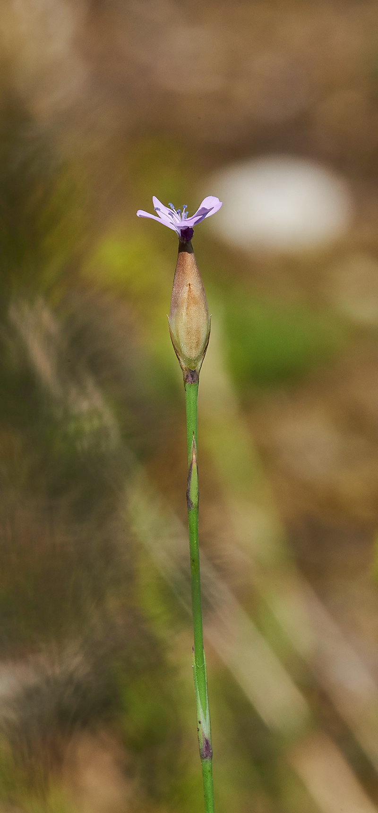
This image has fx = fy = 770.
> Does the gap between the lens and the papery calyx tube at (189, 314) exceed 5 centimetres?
yes
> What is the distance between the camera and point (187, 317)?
72 millimetres
